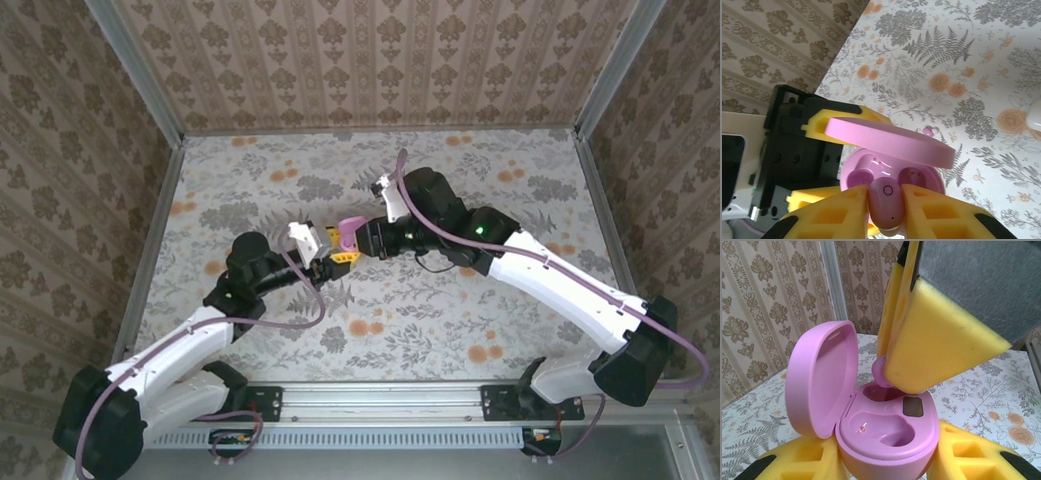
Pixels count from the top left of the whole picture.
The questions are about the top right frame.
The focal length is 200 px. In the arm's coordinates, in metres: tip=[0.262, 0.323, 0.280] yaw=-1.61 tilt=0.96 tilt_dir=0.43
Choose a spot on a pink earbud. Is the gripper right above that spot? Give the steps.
Pink earbud: at (888, 200)
Where the gripper would land: (885, 193)
Gap right in the image ≈ 0.008 m
Gap up in the image ≈ -0.003 m
Image right, in the arm's axes = (cos(yaw), sin(yaw)) = (cos(-1.61), sin(-1.61)) = (-0.039, -0.999)
Image up, in the arm's axes = (-sin(yaw), cos(yaw)) = (0.999, -0.039)
Move = gap right × image right + gap up × image up = 0.008 × (-0.039, -0.999) + (-0.003) × (0.999, -0.039) = (-0.003, -0.008) m
Target = tip + move = (0.262, 0.323) + (-0.003, -0.008) = (0.259, 0.315) m
Length of the move = √((-0.003)² + (-0.008)²) = 0.009 m
Lined up (within 0.02 m)? 0.009 < 0.02, so yes
